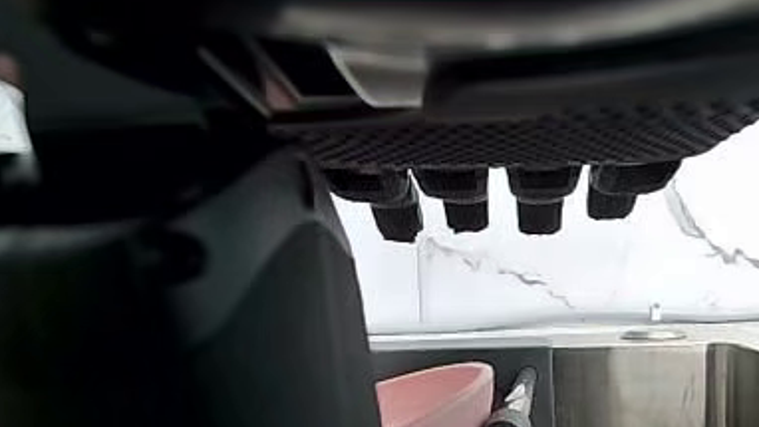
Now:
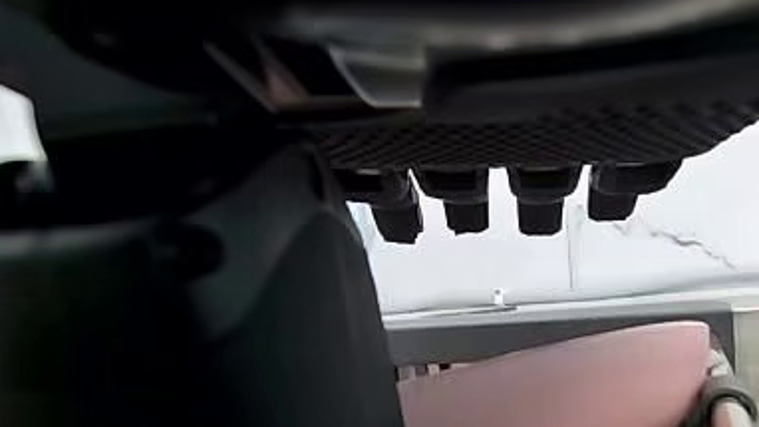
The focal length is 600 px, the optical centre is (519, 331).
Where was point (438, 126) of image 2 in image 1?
on the gripper
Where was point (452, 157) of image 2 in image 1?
on the gripper
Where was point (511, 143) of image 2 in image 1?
on the gripper
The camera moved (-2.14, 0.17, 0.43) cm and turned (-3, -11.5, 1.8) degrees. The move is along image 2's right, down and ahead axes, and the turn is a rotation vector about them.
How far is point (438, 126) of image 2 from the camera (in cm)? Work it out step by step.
Same point in image 1: it moves with the camera, so can't triangulate
Depth by eye ≈ 6.2 cm
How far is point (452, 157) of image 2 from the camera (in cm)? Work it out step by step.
Same point in image 1: it moves with the camera, so can't triangulate
Depth by eye ≈ 7.2 cm
